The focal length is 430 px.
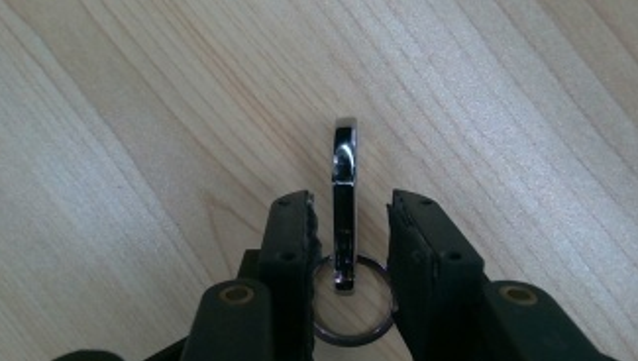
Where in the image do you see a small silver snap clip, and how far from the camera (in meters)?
[346,163], 0.098 meters

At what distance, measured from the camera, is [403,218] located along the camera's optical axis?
0.289 feet

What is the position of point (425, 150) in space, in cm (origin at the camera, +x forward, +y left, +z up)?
(12.6, -3.1, 0.9)

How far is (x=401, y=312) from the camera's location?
0.089 m

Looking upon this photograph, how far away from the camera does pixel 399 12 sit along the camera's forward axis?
0.413 ft

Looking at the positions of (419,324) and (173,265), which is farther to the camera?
(173,265)

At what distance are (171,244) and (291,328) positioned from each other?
0.229 feet

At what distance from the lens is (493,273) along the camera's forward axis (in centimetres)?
12.5

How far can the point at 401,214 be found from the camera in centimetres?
8.9

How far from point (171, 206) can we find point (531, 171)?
108 millimetres

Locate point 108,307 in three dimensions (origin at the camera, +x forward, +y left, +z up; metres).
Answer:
(0.133, 0.067, -0.040)

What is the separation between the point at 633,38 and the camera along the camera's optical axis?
0.122 metres

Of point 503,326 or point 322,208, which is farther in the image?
point 322,208

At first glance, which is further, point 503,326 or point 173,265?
point 173,265

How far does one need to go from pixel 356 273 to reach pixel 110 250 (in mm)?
77

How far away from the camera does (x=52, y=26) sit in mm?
133

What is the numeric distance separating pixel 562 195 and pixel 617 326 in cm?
4.2

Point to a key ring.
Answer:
[352,332]

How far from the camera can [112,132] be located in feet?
0.434
